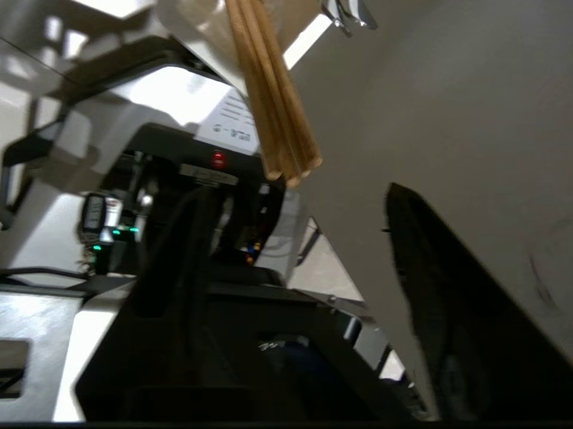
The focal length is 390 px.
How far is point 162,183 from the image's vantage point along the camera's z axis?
0.59 metres

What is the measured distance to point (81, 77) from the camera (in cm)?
64.7

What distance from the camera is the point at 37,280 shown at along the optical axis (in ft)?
0.97

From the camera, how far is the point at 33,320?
28.8 centimetres

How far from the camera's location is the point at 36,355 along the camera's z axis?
0.29 metres

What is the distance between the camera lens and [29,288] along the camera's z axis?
284 millimetres

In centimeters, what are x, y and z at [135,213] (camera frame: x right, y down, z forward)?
(-24.3, -0.2, 61.2)

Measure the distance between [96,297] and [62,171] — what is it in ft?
0.95

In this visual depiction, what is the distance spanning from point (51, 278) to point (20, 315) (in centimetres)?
3.5

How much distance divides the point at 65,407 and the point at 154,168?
0.35 m

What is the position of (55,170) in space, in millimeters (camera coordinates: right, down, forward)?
(-315, -60, 513)

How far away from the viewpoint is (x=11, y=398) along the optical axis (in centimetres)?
29.7

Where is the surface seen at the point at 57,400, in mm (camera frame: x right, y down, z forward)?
(-190, 154, 309)

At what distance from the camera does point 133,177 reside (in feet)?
1.93

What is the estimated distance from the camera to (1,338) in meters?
0.28
